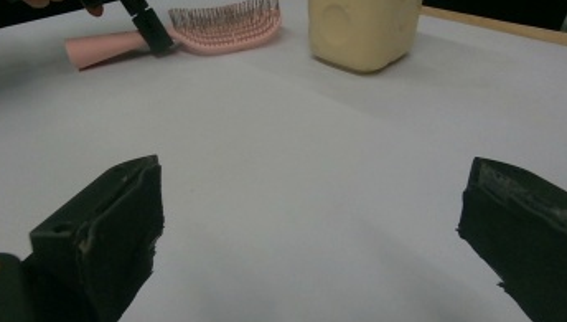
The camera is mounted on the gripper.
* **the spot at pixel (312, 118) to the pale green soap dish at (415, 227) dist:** Not found
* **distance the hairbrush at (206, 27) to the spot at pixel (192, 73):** 76 mm
